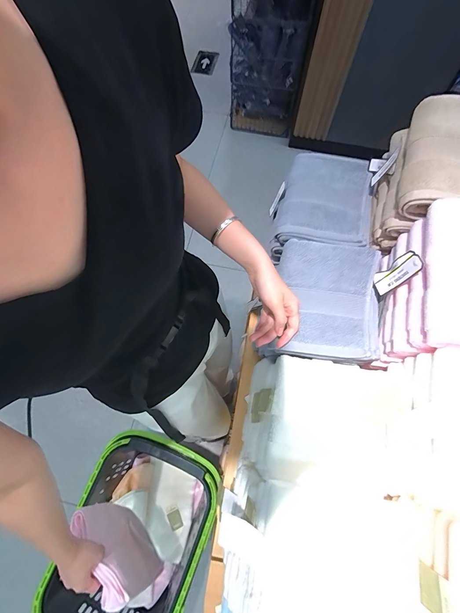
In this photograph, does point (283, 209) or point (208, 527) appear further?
point (208, 527)

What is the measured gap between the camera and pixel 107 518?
65.2 cm

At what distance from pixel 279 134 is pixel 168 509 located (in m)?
2.238

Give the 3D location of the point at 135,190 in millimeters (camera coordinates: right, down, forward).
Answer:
(-72, -89, 222)

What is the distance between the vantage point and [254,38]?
166.7cm

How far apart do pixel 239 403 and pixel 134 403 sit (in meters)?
0.323

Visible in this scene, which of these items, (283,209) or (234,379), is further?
(234,379)

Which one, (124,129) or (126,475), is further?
(126,475)

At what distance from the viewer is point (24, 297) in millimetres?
200

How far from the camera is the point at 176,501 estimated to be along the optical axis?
100.2cm

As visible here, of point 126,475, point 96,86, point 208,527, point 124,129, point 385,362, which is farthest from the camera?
point 126,475

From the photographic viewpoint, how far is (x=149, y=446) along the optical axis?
878 mm

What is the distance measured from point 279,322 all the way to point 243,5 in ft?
6.399

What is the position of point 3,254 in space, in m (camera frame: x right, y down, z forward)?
(-0.138, -0.032, 0.177)

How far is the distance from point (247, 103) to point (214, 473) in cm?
227.2

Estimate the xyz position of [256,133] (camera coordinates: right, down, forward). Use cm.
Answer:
(19.2, -124.8, 209.0)

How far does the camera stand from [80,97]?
0.175 metres

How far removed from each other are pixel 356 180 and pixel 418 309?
317mm

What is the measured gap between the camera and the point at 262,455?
44.5cm

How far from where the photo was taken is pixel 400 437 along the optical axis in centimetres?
40.9

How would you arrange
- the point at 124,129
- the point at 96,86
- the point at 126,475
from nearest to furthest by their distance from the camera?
the point at 96,86, the point at 124,129, the point at 126,475

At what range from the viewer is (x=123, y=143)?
7.98 inches

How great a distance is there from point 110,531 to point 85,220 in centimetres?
70.7
